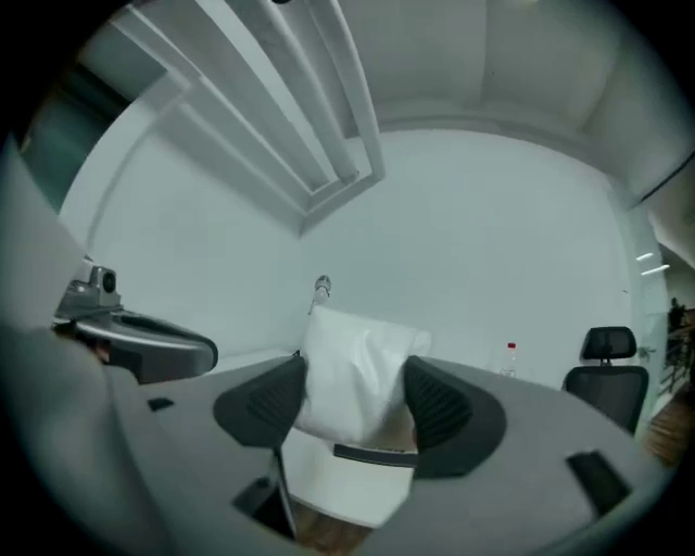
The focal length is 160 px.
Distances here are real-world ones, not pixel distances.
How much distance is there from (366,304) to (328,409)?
0.712 meters

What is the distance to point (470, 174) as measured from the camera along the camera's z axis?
2.432 ft

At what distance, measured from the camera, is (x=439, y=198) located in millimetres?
778

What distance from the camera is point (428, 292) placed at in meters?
0.701

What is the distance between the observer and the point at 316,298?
52.3 centimetres

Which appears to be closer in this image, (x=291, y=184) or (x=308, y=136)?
(x=308, y=136)

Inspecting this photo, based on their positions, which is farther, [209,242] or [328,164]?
[328,164]

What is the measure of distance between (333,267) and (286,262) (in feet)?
0.967

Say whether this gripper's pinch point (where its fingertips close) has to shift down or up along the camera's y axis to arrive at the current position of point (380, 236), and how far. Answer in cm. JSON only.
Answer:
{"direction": "up", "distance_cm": 26.6}

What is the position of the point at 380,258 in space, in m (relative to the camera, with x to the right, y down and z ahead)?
(0.150, -0.089, 0.814)

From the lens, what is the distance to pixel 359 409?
8.1cm

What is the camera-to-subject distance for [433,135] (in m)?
0.881

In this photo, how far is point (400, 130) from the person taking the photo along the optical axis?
0.985 meters

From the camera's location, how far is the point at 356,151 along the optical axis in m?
1.060

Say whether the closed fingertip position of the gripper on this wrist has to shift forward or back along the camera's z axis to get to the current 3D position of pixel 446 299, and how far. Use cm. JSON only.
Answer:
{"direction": "forward", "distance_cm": 56.0}

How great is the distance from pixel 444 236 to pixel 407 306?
1.283 feet

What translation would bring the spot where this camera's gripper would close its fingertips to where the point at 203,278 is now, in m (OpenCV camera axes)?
(-0.565, -0.046, 0.406)

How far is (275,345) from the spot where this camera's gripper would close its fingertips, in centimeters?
92.2

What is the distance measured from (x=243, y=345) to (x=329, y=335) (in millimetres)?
814

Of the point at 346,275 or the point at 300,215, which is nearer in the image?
the point at 346,275

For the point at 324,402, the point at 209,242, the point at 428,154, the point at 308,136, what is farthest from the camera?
the point at 428,154

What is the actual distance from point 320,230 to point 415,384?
0.994 meters

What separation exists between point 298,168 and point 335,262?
0.664m

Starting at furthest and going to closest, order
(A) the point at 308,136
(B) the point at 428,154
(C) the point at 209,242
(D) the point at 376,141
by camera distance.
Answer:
(B) the point at 428,154 → (A) the point at 308,136 → (D) the point at 376,141 → (C) the point at 209,242

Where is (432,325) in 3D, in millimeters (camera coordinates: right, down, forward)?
(361, 214, 663)

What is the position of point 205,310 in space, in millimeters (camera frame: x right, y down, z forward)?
(-573, 132, 518)

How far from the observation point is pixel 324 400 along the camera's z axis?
8.4 cm
